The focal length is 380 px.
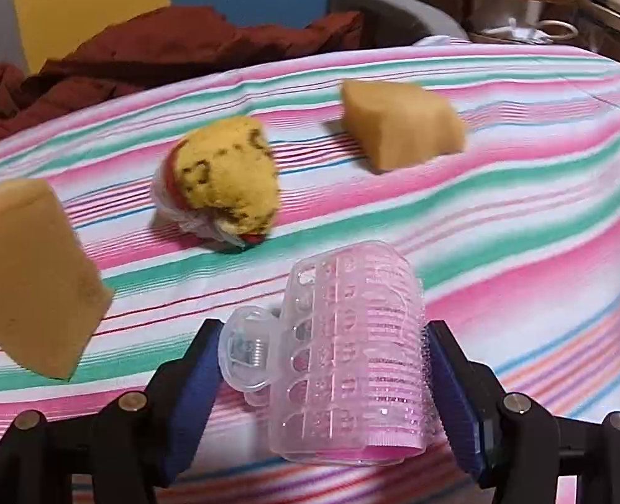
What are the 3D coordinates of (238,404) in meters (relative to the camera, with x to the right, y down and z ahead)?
(-0.026, 0.055, 0.129)

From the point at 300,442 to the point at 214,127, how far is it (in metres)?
0.134

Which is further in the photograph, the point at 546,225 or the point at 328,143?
the point at 328,143

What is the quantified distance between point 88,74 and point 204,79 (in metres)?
0.218

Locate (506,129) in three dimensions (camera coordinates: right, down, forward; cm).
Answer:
(14.2, -8.7, 24.1)

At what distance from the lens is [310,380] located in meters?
0.100

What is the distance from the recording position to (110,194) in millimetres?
217

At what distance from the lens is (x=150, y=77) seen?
0.395m

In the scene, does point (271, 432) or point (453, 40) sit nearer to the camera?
point (271, 432)

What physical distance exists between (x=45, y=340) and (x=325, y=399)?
0.112 metres

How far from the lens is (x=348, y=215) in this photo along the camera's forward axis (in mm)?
194

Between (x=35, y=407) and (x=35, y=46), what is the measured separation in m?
0.902

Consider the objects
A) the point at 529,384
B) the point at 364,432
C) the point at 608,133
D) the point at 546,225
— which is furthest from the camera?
the point at 608,133

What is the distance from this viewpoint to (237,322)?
0.118m

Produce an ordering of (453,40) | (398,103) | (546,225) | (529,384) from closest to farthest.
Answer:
(529,384) < (546,225) < (398,103) < (453,40)

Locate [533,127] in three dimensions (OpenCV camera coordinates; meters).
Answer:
(0.170, -0.092, 0.243)

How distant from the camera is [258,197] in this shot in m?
0.167

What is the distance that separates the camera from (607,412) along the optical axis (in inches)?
4.19

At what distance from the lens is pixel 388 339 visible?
10.3cm

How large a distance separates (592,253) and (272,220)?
16.8 centimetres

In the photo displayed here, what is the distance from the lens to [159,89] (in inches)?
12.47

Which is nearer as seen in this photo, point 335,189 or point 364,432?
point 364,432

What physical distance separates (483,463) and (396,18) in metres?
0.688
